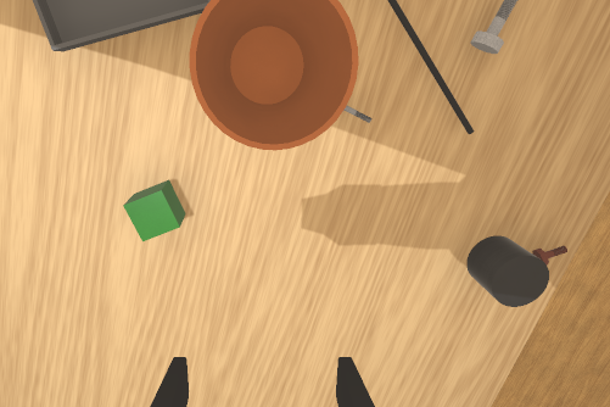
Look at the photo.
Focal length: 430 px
Ignoring sideways offset, the bolt seen at [549, 254] is ahead of the fingertips along the gripper's axis by 18.9 cm.
The distance separating the cube from the fingertips is 17.8 cm.
From the end effector fingertips to the bolt seen at [357, 113] it is 21.3 cm.
In gripper coordinates, the offset from the fingertips to the bolt seen at [496, 26] is 15.4 cm right, 13.1 cm up and 18.1 cm forward.
